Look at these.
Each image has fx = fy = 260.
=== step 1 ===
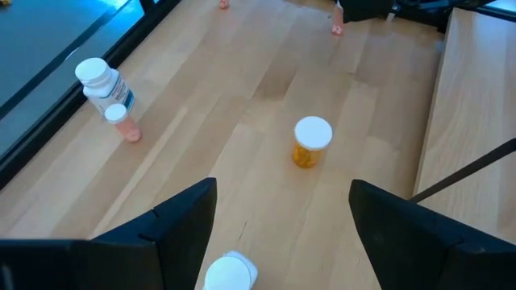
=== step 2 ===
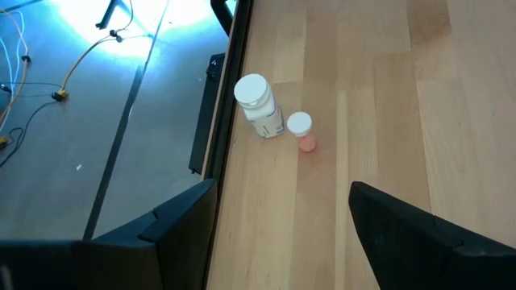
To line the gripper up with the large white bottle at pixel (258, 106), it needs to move 1.3 centimeters to the left.
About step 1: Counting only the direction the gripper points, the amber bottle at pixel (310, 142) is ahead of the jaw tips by 19.4 centimeters.
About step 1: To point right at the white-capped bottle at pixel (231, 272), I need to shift 3.5 centimeters to the left and 12.4 centimeters down.
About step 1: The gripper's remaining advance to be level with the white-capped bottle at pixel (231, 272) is 7.8 centimeters.
